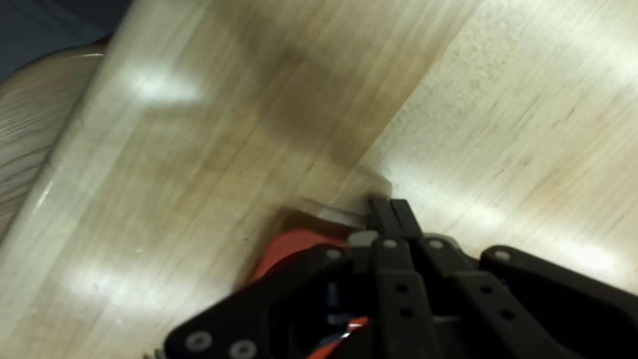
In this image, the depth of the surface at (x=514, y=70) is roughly 16.4 centimeters.
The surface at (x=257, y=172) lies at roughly 16.2 centimeters from the camera.
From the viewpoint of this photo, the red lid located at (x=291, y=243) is 16.8 centimeters away.
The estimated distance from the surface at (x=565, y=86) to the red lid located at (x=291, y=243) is 13.2 centimeters.
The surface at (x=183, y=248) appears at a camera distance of 16.9 centimeters.
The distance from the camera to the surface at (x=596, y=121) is 17.9 centimeters.
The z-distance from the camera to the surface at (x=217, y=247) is 17.1 centimeters.
